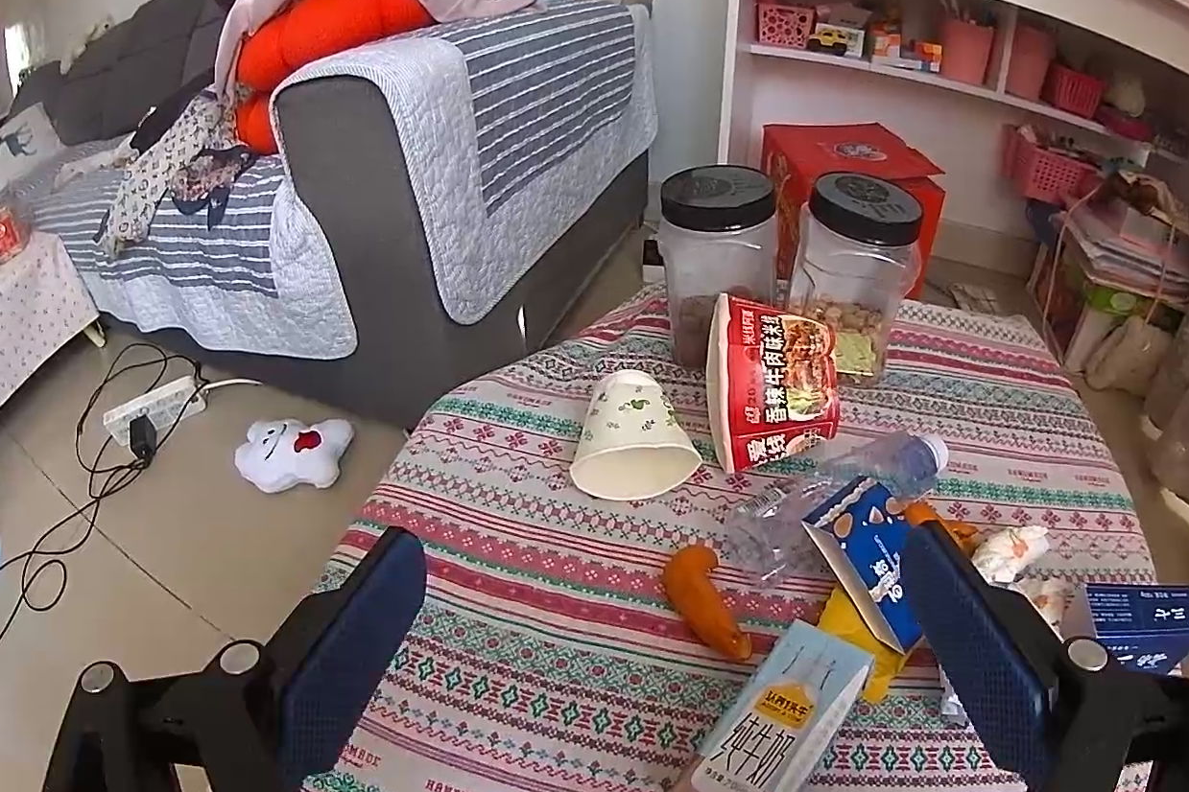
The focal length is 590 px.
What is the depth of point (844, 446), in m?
0.446
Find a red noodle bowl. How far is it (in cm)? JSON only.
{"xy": [777, 383], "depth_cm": 40.1}
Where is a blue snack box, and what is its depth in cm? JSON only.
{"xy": [868, 565], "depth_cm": 31.6}
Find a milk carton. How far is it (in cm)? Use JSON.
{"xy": [772, 728], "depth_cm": 24.4}
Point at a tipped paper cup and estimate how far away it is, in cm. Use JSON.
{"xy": [630, 440], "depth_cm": 38.1}
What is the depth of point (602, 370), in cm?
53.2
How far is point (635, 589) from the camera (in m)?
0.350
